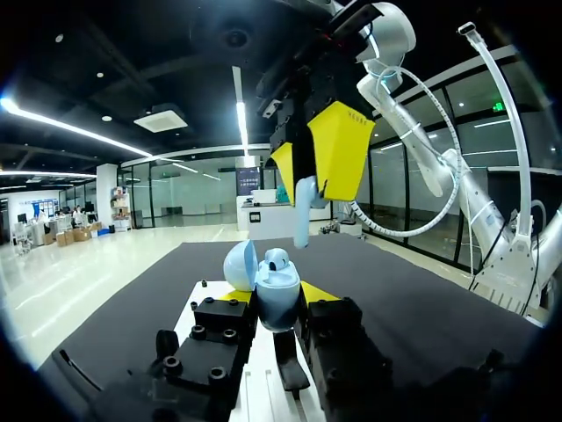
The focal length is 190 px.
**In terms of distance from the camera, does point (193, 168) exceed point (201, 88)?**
Yep.

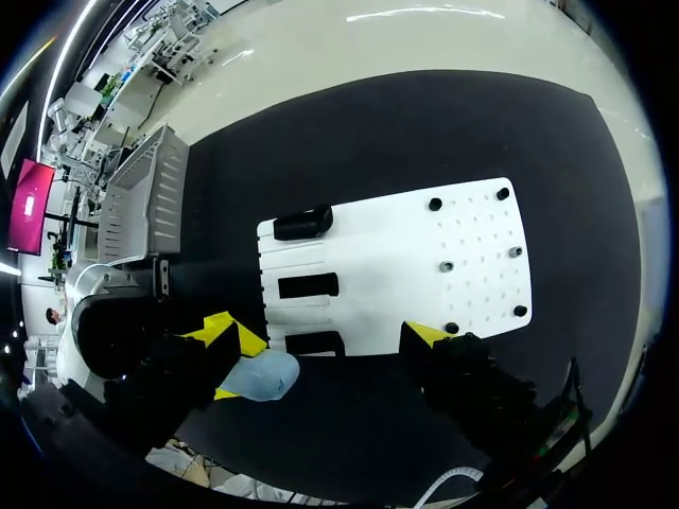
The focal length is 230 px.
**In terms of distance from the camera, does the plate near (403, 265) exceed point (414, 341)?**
Yep.

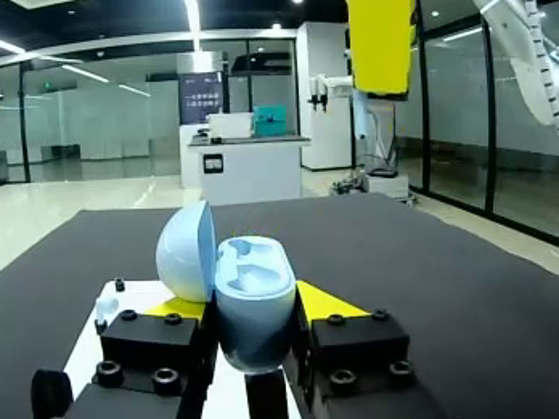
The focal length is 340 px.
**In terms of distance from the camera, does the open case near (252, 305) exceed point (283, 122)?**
Nope.

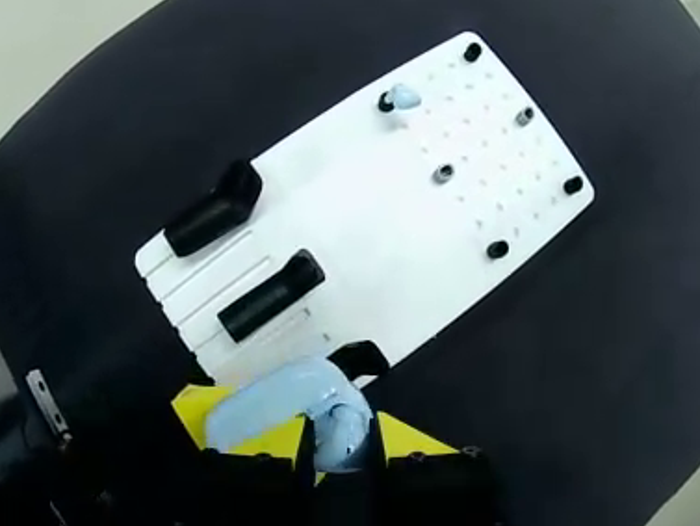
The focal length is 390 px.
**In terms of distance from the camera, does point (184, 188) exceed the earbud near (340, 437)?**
Yep.

